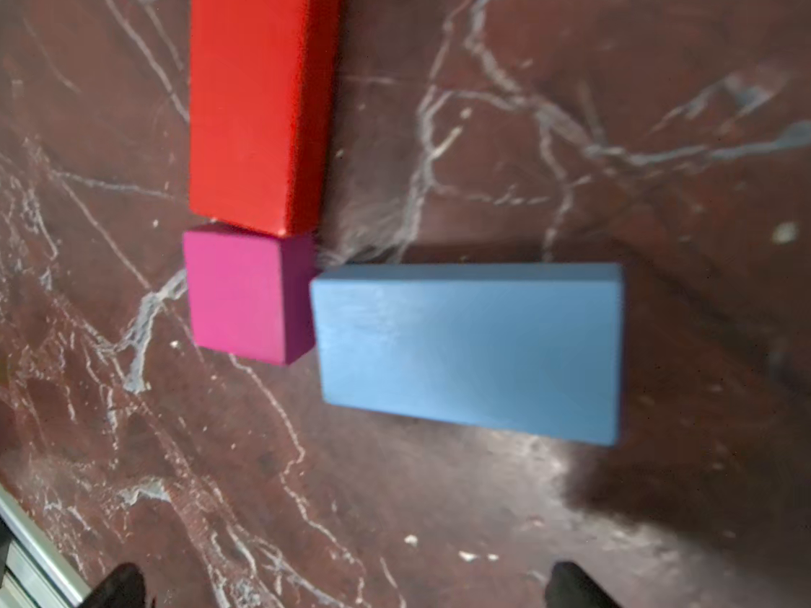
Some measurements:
**Question:** Would a ruler show the blue block @ x=477, y=345 as wider than 2.7 in?
**Answer:** nope

**Question:** How much distance separates the camera from the blue block @ x=477, y=345 (inches)?
**Answer:** 4 in

